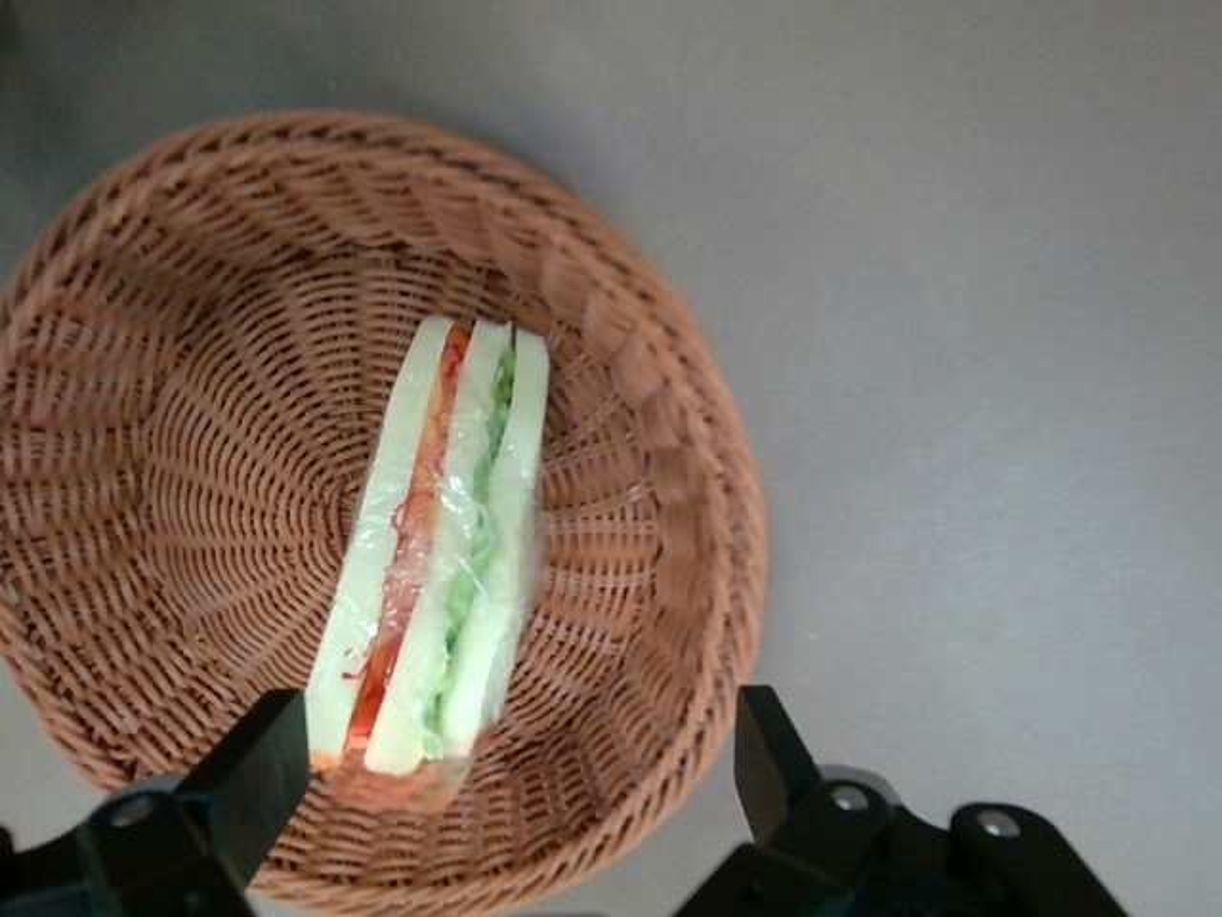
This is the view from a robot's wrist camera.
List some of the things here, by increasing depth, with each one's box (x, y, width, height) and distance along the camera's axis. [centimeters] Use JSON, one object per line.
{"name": "wrapped sandwich", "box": [306, 317, 242, 483], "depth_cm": 18.9}
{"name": "brown wicker basket", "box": [0, 113, 766, 802], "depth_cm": 29.2}

